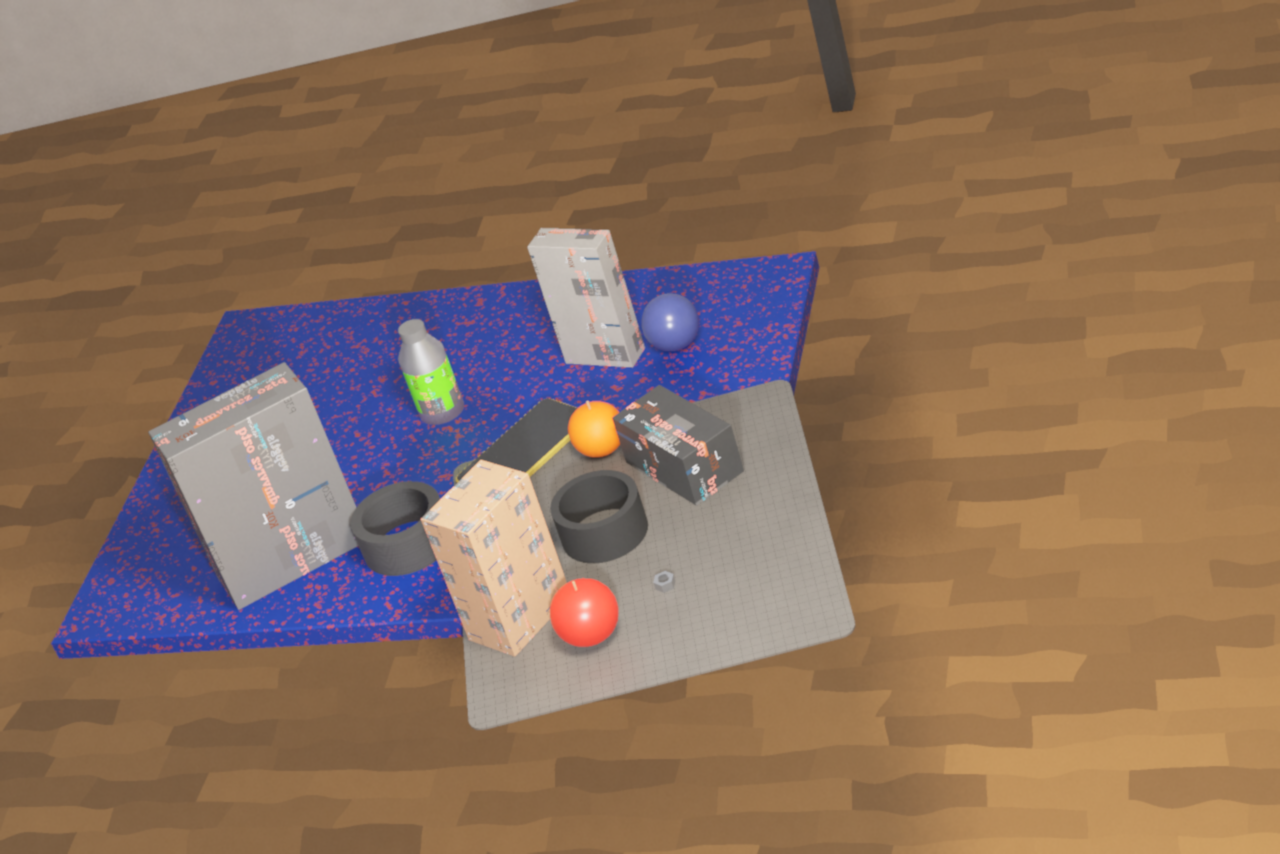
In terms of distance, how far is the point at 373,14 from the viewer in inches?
190.24

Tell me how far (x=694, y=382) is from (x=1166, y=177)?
1464 mm

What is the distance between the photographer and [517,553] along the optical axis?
2287 mm

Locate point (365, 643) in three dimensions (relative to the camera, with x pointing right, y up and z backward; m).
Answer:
(-0.400, -0.316, -3.355)

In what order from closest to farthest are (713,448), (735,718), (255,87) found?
(713,448)
(735,718)
(255,87)

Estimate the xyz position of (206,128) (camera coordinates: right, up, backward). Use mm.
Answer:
(-900, 620, -4777)

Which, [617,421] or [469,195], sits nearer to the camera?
[617,421]

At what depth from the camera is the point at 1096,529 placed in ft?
10.380

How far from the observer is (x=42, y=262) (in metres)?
4.498

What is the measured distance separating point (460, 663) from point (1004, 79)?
62.73 inches

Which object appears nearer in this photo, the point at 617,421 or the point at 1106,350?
the point at 617,421

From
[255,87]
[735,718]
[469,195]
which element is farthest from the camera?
[255,87]

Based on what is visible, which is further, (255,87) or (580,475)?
(255,87)

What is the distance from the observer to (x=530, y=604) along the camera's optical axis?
2321 mm

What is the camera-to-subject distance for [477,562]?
2244 mm

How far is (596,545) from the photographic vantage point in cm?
238.7

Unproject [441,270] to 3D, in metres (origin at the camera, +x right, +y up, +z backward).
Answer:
(-0.355, 0.280, -4.112)

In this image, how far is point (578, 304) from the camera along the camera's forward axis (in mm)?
2635

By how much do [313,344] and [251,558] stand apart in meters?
0.473

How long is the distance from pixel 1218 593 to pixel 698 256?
124.9 cm

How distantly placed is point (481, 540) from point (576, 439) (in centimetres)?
30.8

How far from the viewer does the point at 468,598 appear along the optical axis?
7.550ft

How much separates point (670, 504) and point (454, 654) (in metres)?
0.922
